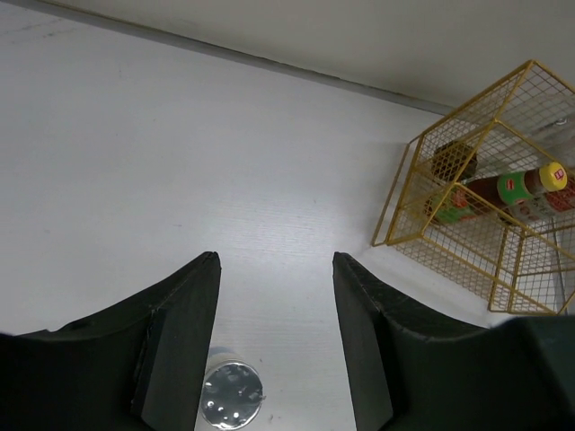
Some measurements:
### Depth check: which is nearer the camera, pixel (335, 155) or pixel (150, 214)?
pixel (150, 214)

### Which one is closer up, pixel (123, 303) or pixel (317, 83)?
pixel (123, 303)

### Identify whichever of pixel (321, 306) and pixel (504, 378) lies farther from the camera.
pixel (321, 306)

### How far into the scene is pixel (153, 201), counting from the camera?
0.464 m

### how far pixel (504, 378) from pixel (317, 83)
0.612 m

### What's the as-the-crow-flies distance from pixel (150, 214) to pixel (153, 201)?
0.017 m

